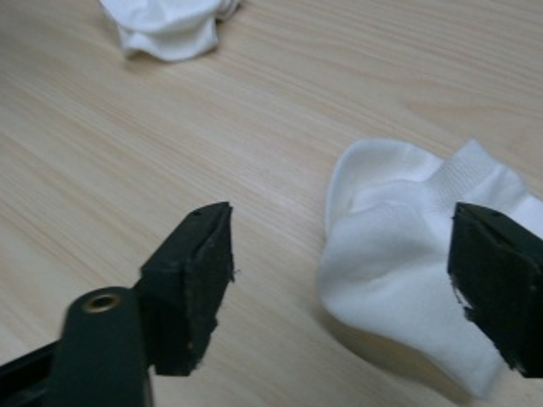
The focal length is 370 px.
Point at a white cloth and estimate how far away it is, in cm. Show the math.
Position in the image: (397, 190)
Endpoints: (378, 335), (484, 153)
Span in pixels = sqrt((484 - 378)**2 + (335 - 153)**2) = 211 px
Physical span ~ 8.1 cm
Distance = focal length * physical span / span in pixels = 370 * 8.1 / 211 = 14.2 cm
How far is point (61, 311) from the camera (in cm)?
15.0
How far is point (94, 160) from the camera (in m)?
0.191
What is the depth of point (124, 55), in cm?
23.3
